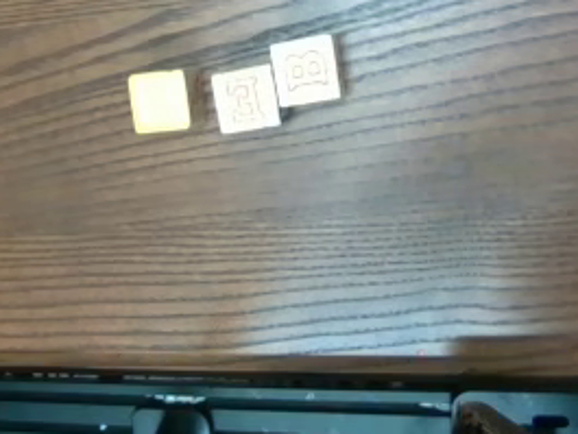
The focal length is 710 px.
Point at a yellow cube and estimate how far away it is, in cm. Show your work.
Position in the image: (158, 86)
Edges: (156, 73), (163, 132)
Size in pixels = √((163 - 156)² + (132 - 73)²) = 59 px
True size ≈ 2.9 cm
Depth = focal length × true size / size in pixels = 710 × 2.9 / 59 = 34.9 cm
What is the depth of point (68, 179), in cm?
41.2
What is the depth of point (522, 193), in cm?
34.6
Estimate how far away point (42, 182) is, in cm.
41.7
